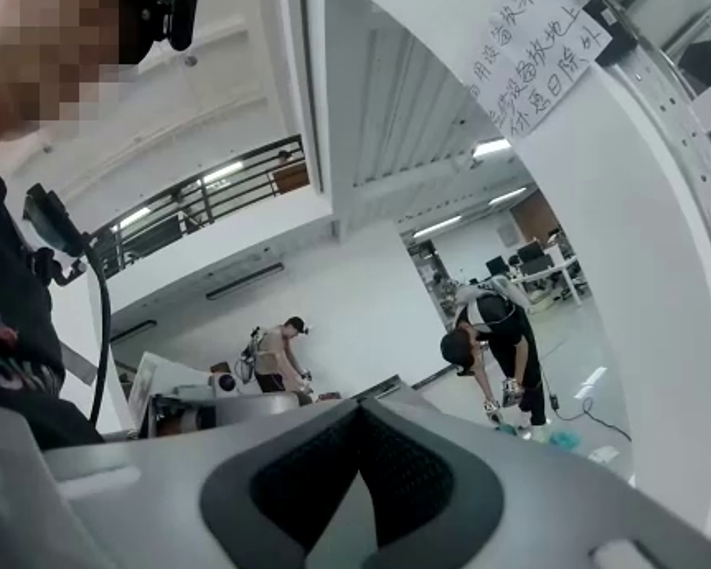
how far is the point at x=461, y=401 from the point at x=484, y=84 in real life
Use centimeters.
About 330.5 centimeters apart.

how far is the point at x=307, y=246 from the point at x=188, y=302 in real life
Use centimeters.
About 222.0 centimeters apart.

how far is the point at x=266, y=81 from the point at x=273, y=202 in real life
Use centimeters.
About 246.7 centimeters apart.

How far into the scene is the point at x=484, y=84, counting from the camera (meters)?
0.410 meters or so.

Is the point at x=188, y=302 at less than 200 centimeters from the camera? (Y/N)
N

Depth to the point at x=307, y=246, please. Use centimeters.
409.7 centimeters, roughly.

